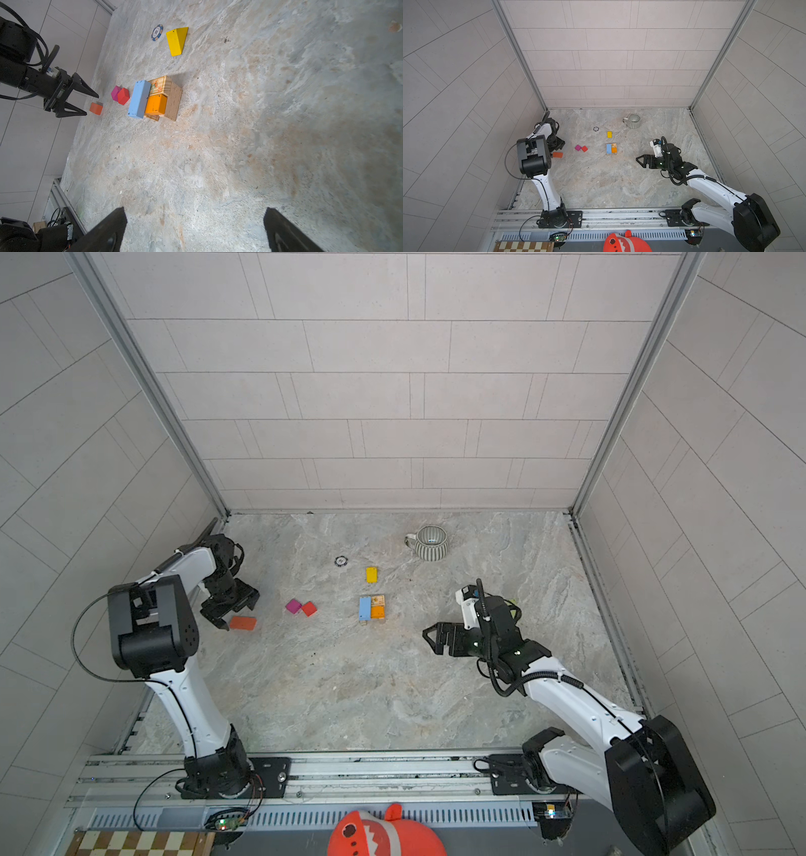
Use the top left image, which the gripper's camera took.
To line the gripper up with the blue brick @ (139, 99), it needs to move 8.8 centimetres left.
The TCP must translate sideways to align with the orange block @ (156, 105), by 6.0 centimetres left.
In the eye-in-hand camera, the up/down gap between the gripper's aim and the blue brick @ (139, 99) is 3.2 centimetres up.
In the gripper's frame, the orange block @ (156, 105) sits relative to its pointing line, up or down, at 2.5 centimetres up.
